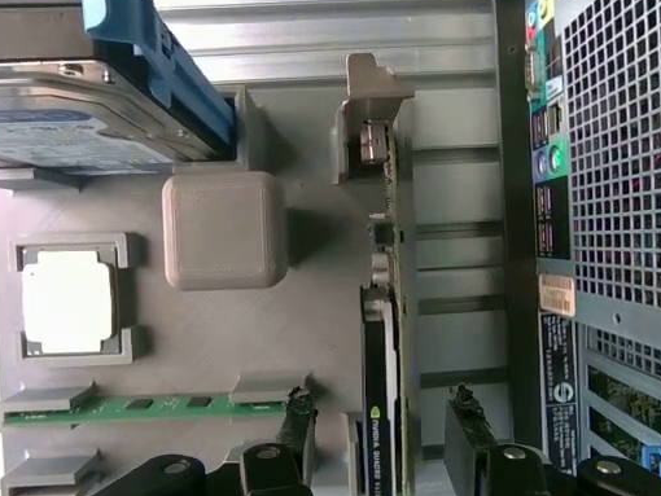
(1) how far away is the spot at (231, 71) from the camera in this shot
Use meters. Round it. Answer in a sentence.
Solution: The distance from the camera to the spot at (231, 71) is 0.27 meters.
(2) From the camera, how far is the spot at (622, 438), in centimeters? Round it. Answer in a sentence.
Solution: The range from the camera to the spot at (622, 438) is 21 centimeters.
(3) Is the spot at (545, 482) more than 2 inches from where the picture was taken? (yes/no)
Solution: Yes.
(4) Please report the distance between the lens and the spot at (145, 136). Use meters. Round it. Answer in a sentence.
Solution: The camera is separated from the spot at (145, 136) by 0.18 meters.
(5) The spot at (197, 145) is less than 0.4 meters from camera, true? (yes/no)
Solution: Yes.
